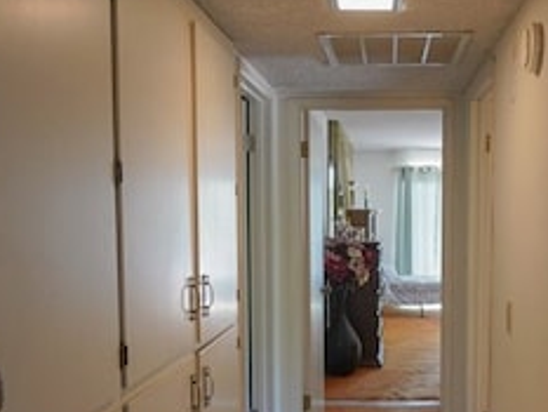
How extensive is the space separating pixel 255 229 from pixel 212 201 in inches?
53.7

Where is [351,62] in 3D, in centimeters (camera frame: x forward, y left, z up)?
(316, -40, 69)

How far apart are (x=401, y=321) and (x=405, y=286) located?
0.79m

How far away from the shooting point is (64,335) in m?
1.32

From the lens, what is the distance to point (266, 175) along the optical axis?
3.78 metres

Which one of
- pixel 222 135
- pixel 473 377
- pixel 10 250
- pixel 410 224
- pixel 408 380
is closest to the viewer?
pixel 10 250

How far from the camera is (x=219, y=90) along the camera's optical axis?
2.59 metres

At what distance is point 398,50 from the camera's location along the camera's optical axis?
2.89 meters

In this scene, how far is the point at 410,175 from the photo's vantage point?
10424 mm

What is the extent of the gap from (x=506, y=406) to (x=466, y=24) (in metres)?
1.52

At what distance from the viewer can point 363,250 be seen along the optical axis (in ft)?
19.4

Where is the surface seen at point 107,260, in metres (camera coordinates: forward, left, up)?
(1.53, 0.36, -0.13)

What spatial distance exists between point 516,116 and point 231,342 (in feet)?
4.68

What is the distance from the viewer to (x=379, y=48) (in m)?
2.86

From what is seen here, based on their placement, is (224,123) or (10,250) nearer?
(10,250)

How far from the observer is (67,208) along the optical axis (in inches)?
53.6

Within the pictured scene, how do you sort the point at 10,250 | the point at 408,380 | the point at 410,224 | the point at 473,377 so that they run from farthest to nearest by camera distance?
the point at 410,224
the point at 408,380
the point at 473,377
the point at 10,250

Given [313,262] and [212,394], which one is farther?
[313,262]

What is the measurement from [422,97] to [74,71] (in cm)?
267

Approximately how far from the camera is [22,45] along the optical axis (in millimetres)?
1236

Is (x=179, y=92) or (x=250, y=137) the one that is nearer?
(x=179, y=92)

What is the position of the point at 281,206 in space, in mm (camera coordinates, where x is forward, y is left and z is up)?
(3828, -71, -14)

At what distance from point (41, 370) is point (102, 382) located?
10.4 inches
